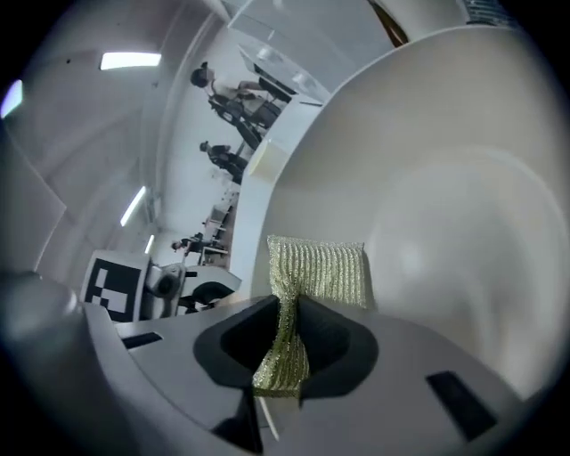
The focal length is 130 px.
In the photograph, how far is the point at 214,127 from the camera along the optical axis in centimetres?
268.1

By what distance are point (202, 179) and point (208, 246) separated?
6.952 feet

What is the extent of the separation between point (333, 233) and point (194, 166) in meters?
4.689

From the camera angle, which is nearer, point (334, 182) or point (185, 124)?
point (334, 182)

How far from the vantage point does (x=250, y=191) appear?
1.864ft

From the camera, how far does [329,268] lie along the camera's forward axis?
118mm

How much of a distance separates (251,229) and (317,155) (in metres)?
0.336

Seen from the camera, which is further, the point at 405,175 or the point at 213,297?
the point at 213,297

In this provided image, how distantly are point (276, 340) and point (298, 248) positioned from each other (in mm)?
83

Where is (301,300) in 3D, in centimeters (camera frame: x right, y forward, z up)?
(0.9, 9.5, -5.6)

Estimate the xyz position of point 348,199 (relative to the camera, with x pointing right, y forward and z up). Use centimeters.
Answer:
(6.2, 13.3, 3.0)

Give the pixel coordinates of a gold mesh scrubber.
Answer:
[321, 268]

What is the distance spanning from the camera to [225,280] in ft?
0.536

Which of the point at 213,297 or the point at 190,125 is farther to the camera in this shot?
the point at 190,125

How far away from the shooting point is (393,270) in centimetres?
10.1

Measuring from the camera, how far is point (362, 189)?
0.421 feet

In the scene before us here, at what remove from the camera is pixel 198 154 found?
3118 millimetres

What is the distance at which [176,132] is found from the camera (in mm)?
2504
